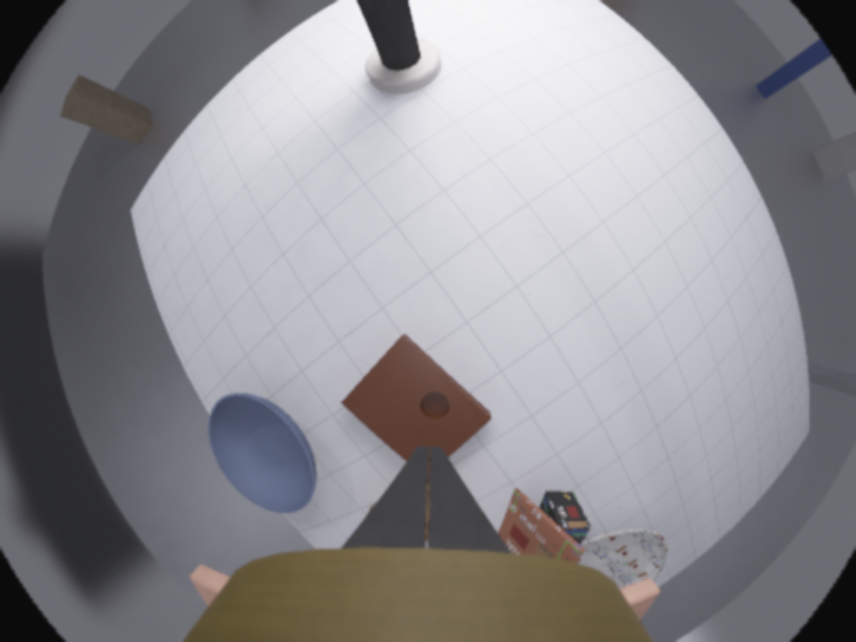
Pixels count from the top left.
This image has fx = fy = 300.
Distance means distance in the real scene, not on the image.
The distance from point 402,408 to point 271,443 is 19.0 cm.
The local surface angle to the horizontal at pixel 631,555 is 0 deg.
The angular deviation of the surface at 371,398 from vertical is 90 deg.
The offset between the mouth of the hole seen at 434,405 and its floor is 1.0 cm.
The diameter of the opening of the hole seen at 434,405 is 2.8 cm.
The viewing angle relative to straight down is 8 deg.
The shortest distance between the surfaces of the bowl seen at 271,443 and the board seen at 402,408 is 5.6 cm.
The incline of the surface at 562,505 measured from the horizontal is 90 deg.
